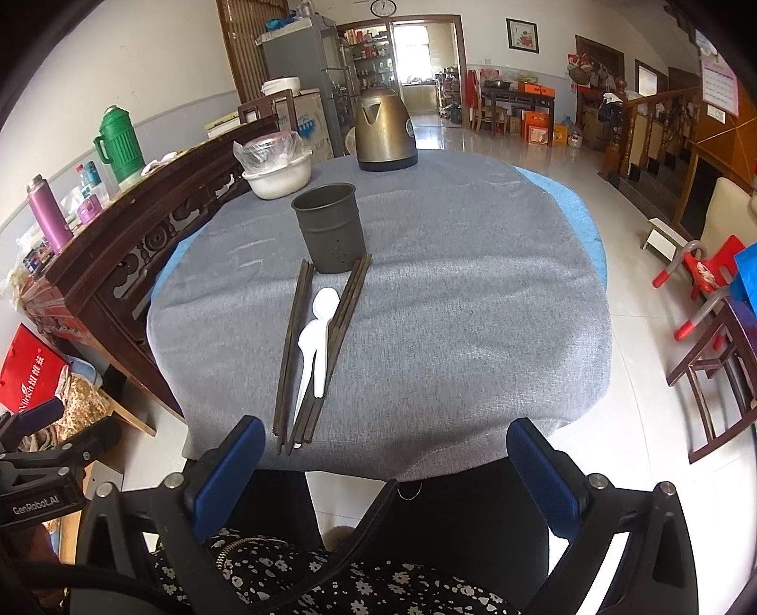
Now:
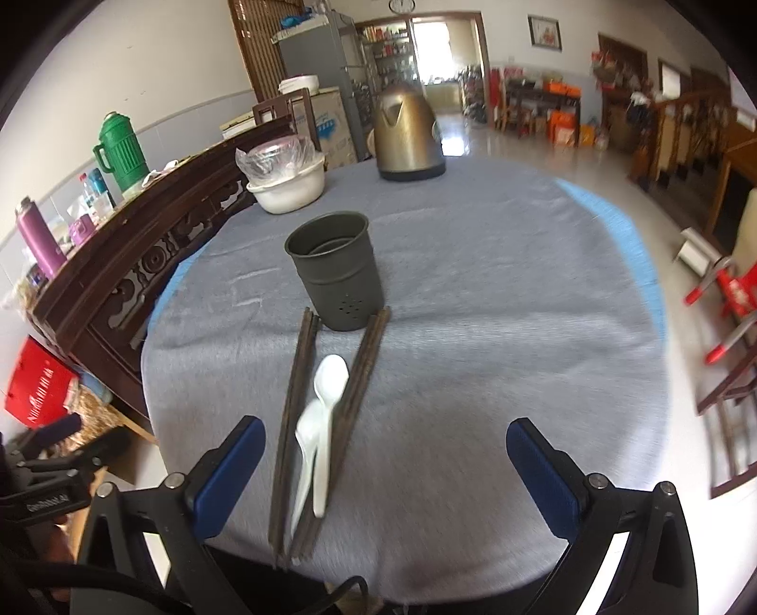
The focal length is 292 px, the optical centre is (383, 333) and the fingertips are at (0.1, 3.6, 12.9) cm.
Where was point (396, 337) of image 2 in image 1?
[376, 275]
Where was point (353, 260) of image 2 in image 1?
[343, 214]
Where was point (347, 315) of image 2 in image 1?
[337, 259]
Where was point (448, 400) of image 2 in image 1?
[419, 313]
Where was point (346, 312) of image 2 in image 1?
[336, 257]
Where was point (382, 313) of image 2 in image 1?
[365, 259]
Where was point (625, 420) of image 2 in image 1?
[567, 328]
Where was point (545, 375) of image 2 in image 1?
[496, 296]
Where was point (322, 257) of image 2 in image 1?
[319, 210]
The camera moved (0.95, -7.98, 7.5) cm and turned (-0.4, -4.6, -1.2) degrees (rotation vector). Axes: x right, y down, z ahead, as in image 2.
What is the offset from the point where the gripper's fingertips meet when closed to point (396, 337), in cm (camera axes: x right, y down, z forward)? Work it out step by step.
In image 1: (376, 275)
Lens distortion: small
Without the rotation = (376, 275) rotated by (0.4, 4.6, 1.2) degrees = (401, 273)
Parallax in y = 273 - 337 = -64 px
Pixels from centre = 273 - 333 = -60 px
Depth = (focal length * move down - pixels from centre * move ahead) / parallax = (292 * (-7.98) - (-60) * 7.5) / (-64) = (-2330.16 - (-450)) / (-64) = -1880.16 / (-64) = 29.4 cm
Right of the camera = (x - centre x) * depth / focal length = (396 - 383) * 29.4 / 292 = 1.3 cm
Down from the camera = (y - centre y) * depth / focal length = (337 - 333) * 29.4 / 292 = 0.4 cm
From the fingertips = (right, down, depth) - fingertips = (1.3, 0.4, 29.4) - (0.1, 3.6, 12.9) = (1.2, -3.2, 16.5) cm
Would the fingertips close on that exact spot? no
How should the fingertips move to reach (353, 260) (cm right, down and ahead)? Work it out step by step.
In image 1: (343, 214)
Lens distortion: too large to triangulate
Depth by eye ~ 26.2 cm
Right of the camera ~ -2.8 cm
Down from the camera ~ -6.7 cm
From the fingertips = (right, down, depth) - fingertips = (-2.8, -6.7, 26.2) - (0.1, 3.6, 12.9) = (-2.9, -10.3, 13.3) cm
Would the fingertips close on that exact spot? no
